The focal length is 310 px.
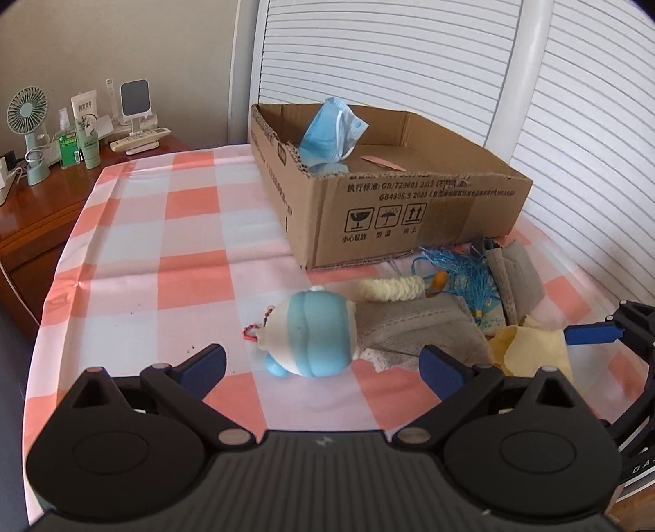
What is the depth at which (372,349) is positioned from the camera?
0.166m

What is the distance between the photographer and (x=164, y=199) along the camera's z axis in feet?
0.926

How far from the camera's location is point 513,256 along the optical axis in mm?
227

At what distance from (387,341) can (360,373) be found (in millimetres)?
25

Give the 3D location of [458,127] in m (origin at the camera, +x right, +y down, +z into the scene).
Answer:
(0.253, -0.276, 0.486)

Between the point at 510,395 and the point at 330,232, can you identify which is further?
the point at 330,232

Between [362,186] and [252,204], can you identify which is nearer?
[362,186]

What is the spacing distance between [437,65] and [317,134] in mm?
355

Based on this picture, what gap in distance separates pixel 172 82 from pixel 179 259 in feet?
2.587

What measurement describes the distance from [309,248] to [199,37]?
875mm

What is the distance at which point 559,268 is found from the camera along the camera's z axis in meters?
0.284

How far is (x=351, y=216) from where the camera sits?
20.3 cm

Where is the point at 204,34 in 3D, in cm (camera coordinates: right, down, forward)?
(-35.2, -71.0, 64.0)

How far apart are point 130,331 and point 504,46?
2.074 ft

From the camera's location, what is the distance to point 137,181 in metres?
0.306

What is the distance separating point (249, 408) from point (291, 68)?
0.850 meters

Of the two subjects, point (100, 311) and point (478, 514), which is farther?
point (100, 311)

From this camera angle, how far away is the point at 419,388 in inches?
6.60

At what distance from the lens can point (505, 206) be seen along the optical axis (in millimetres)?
265

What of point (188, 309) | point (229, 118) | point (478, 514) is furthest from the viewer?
point (229, 118)

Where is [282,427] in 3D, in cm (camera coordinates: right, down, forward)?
(-2.1, 7.9, 14.3)

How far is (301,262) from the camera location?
0.732ft

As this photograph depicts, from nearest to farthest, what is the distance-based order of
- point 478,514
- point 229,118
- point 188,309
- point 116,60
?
point 478,514
point 188,309
point 116,60
point 229,118
